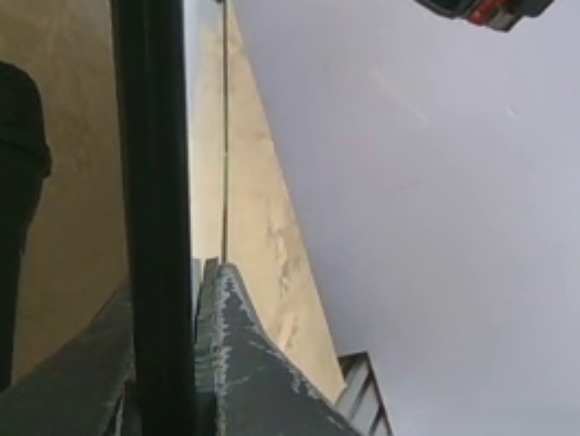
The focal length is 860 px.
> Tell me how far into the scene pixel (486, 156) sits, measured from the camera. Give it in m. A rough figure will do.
0.66
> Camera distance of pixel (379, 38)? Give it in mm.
661
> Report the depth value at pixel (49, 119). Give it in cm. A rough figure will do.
37
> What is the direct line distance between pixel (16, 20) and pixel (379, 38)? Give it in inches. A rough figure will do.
14
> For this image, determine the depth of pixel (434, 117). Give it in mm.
664
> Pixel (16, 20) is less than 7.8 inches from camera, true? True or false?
false
